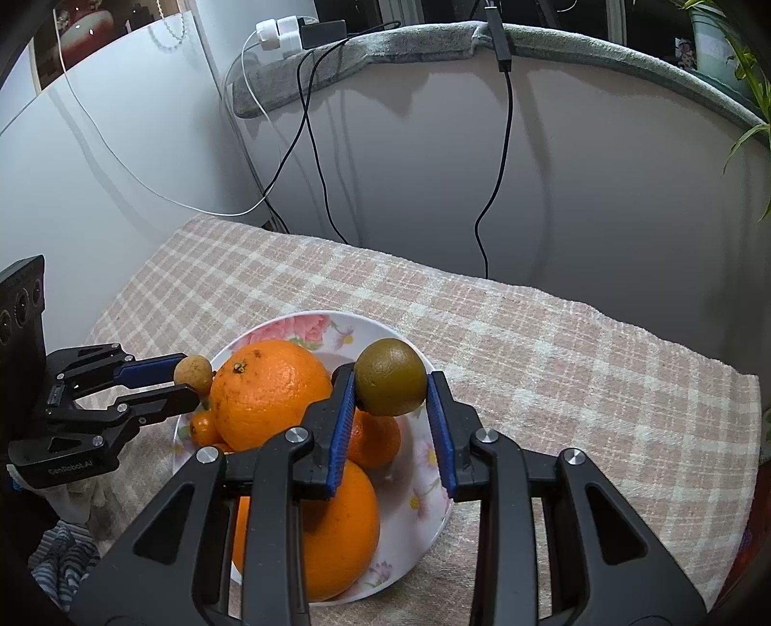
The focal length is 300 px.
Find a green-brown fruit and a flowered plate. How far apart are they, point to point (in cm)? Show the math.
Green-brown fruit: at (389, 372), depth ≈ 11.1 cm
Flowered plate: at (413, 501), depth ≈ 11.8 cm
Offset across the image ≈ 6.8 cm
Depth offset = 11.8 − 11.1 = 0.7 cm
Distance = √(offset across the image² + depth offset²) = √(6.8² + 0.7²) = 6.8 cm
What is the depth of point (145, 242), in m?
0.373
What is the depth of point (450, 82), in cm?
23.8
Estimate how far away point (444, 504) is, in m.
0.108
